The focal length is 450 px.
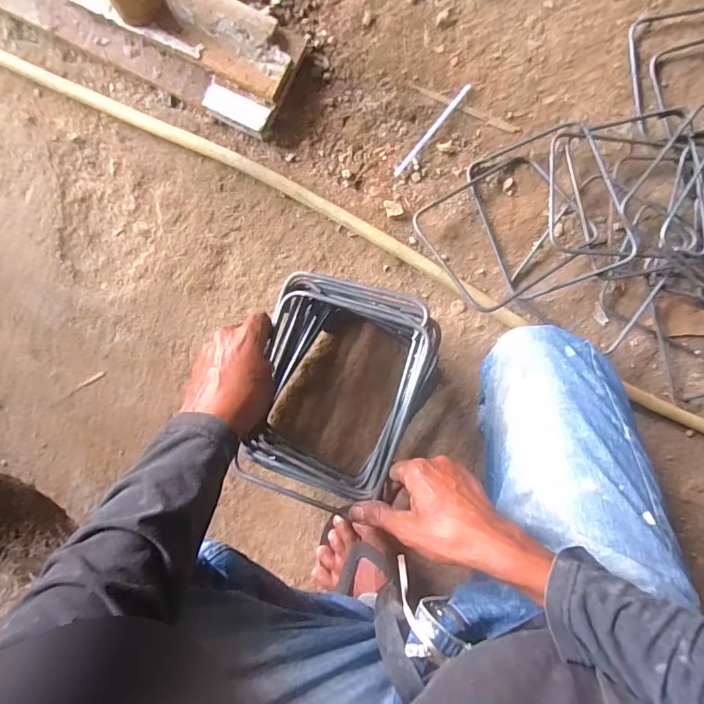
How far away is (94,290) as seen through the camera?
0.636 meters

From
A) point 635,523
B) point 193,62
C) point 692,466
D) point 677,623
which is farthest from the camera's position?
point 692,466

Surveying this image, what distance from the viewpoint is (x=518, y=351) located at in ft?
1.814

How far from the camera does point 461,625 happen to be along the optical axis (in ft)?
1.290

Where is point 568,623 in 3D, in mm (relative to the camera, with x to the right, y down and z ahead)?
(165, 205, 341)

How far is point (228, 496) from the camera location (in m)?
0.655

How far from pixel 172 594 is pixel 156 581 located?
0.019m

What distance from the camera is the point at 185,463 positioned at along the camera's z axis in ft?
1.110

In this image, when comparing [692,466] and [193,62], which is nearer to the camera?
[193,62]

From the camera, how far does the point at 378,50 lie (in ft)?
2.123

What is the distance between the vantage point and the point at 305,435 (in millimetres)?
654

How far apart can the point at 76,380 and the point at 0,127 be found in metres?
0.368

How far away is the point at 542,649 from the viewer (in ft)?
1.122

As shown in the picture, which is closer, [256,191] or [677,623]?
[677,623]

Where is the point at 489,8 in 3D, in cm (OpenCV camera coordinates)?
(20.0, -49.8, 64.6)

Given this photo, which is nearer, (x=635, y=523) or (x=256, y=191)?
(x=635, y=523)

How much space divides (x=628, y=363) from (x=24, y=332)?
34.99 inches

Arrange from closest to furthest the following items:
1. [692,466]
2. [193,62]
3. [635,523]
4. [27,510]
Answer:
[635,523], [193,62], [692,466], [27,510]

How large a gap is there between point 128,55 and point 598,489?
0.783 meters

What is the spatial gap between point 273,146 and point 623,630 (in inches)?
25.94

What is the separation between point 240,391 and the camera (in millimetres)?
386

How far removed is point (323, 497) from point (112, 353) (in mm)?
368

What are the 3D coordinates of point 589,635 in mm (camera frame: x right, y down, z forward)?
(176, 210, 333)
